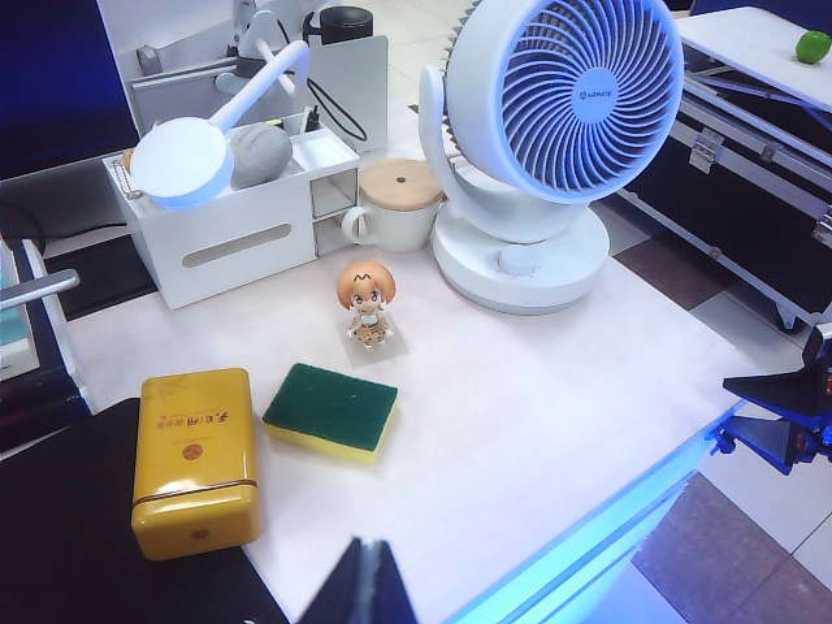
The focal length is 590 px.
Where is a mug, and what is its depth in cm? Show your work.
Location: (397, 230)
Edge pixels: (342, 229), (432, 226)
Span in pixels = sqrt((432 - 342)^2 + (229 - 226)^2) = 90 px
True span ≈ 10.7 cm
Distance = focal length * true span / span in pixels = 590 * 10.7 / 90 = 70.1 cm
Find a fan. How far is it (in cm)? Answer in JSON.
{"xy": [559, 94], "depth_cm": 51.2}
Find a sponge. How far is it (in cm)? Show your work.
Location: (330, 412)
Edge pixels: (275, 396), (387, 428)
Span in pixels = sqrt((387 - 275)^2 + (428 - 396)^2) = 116 px
True span ≈ 10.5 cm
Distance = focal length * true span / span in pixels = 590 * 10.5 / 116 = 53.4 cm
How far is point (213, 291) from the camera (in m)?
0.654
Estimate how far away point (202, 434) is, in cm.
45.9
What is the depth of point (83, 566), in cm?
44.2
